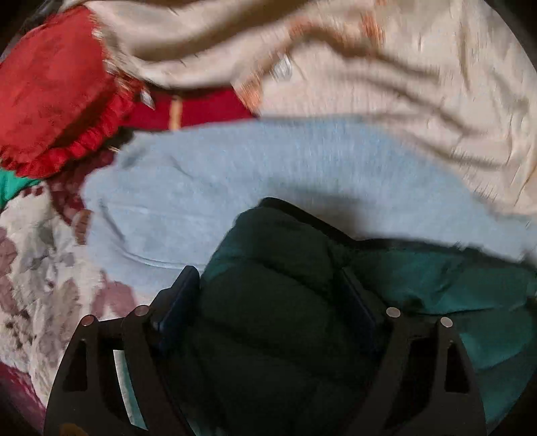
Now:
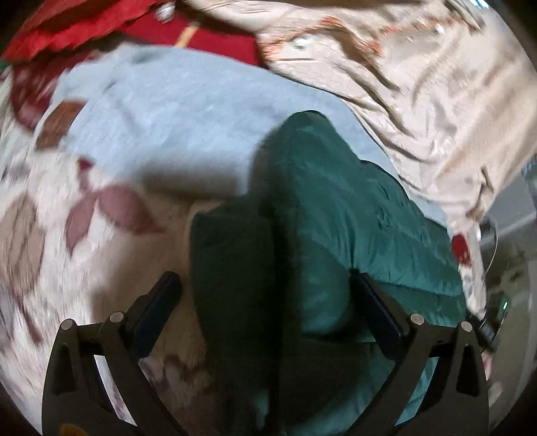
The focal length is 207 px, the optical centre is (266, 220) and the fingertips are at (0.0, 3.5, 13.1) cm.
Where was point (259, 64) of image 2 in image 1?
[250, 116]
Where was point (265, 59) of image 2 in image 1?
[248, 108]
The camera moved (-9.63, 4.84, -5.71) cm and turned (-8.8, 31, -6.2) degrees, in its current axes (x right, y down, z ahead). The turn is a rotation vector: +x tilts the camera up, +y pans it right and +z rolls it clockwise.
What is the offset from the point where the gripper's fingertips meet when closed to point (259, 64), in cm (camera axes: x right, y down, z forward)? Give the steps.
In image 1: (250, 116)
Lens distortion: large, but it has little effect on this depth
With the camera's turn undone = (250, 116) rotated by (8.8, -31, 6.2) degrees = (128, 34)
Shift in x = 128 - 259 = -131 px
Pixels from centre = 128 - 266 = -138 px
Depth = (focal length * move right - pixels from centre * move ahead) / shift = (207 * (-9.63) - (-138) * (-5.71)) / (-131) = (-1993.41 - 787.98) / (-131) = -2781.39 / (-131) = 21.2 cm
Right of the camera: about -0.8 cm
Down from the camera: about -20.1 cm
Offset = (right, down, depth) - fingertips = (-0.8, -20.1, 21.2) - (0.0, 3.5, 13.1) = (-0.8, -23.6, 8.1) cm
Between the fingers? no
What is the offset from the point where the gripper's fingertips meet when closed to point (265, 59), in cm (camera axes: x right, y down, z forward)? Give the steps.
In image 1: (248, 108)
Lens distortion: large, but it has little effect on this depth
With the camera's turn undone = (248, 108) rotated by (8.8, -31, 6.2) degrees = (126, 20)
Shift in x = 126 - 265 = -139 px
Pixels from centre = 126 - 266 = -140 px
Depth = (focal length * move right - pixels from centre * move ahead) / shift = (207 * (-9.63) - (-140) * (-5.71)) / (-139) = (-1993.41 - 799.4) / (-139) = -2792.81 / (-139) = 20.1 cm
Right of the camera: about -0.1 cm
Down from the camera: about -20.0 cm
Offset = (right, down, depth) - fingertips = (-0.1, -20.0, 20.1) - (0.0, 3.5, 13.1) = (-0.1, -23.5, 7.0) cm
Between the fingers? no
